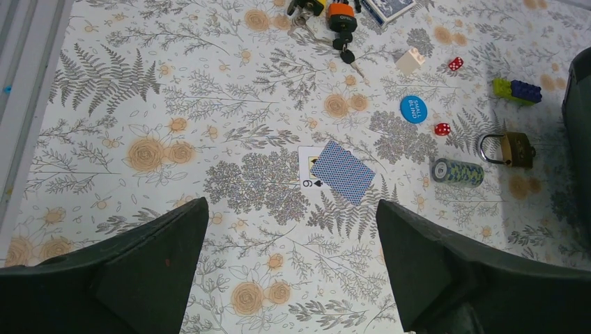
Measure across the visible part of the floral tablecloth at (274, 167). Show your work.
Physical size ≈ 87.0 cm
Endpoints: (31, 167), (569, 167)
Size in the image = 569 - 31 = 538 px
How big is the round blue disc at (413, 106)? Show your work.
Physical size ≈ 4.9 cm
Endpoints: (413, 95), (413, 123)
Size in the image = 123 - 95 = 28 px
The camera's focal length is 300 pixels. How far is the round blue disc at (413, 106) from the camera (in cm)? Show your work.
Depth = focal length · physical size / size in the image = 300 · 4.9 / 28 = 52.5 cm
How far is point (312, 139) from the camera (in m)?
0.443
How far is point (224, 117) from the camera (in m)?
0.414
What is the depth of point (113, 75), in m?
0.387
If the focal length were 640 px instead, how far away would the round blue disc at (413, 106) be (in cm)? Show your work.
Depth = focal length · physical size / size in the image = 640 · 4.9 / 28 = 112.0 cm
